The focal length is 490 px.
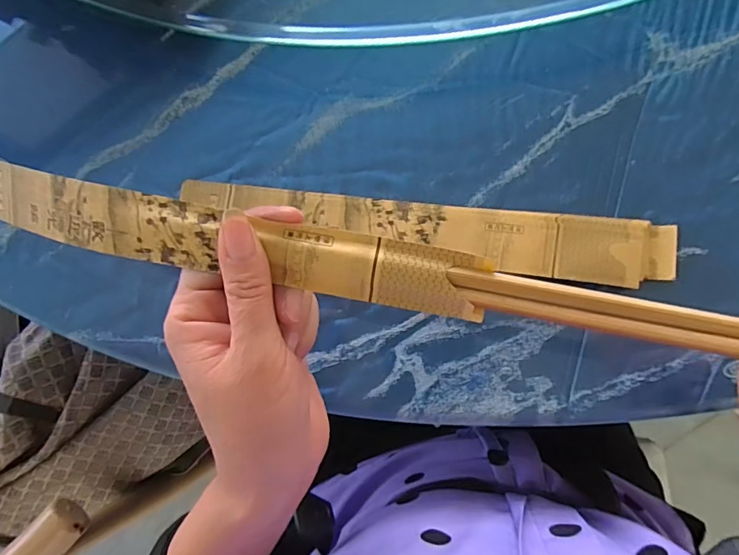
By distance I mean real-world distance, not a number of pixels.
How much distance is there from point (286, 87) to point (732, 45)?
0.260m

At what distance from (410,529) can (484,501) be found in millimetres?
56

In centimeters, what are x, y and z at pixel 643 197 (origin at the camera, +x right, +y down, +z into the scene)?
(15.4, -4.5, 29.2)

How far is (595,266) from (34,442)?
55.0 centimetres

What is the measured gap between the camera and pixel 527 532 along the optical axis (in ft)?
0.877

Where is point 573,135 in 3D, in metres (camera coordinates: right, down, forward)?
(0.119, -0.083, 0.300)

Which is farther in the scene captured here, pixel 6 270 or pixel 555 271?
pixel 6 270

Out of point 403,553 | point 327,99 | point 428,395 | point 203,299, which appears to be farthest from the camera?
point 327,99

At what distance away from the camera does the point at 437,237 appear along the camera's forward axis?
0.931 feet

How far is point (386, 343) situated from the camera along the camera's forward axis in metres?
0.292

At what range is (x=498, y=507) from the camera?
298mm

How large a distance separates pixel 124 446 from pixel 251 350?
1.379ft

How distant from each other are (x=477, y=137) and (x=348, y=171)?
80 millimetres

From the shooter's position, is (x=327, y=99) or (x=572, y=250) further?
(x=327, y=99)

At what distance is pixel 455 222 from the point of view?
284 millimetres

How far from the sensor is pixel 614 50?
0.306m

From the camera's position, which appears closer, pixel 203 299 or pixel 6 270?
pixel 203 299

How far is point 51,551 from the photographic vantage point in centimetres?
33.5

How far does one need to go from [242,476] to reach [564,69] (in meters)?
0.288

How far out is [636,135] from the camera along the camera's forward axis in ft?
0.974

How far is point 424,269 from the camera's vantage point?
192mm

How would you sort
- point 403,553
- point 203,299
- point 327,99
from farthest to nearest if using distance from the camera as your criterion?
point 327,99 → point 403,553 → point 203,299

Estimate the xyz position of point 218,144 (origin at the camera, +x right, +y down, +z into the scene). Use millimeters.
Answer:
(-98, -87, 316)
